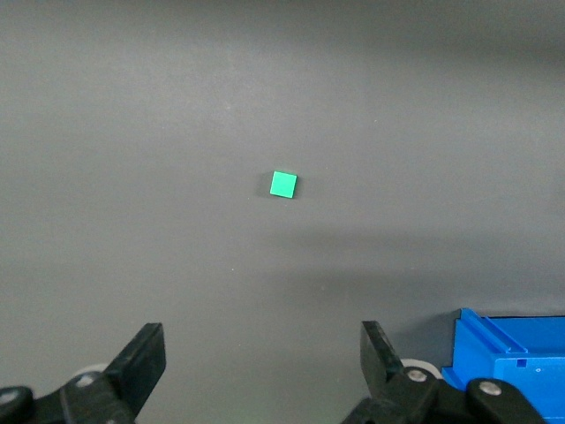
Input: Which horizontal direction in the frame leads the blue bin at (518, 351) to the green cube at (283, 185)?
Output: left
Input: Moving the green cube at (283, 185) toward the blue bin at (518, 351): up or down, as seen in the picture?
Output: down
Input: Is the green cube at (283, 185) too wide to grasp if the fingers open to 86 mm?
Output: no
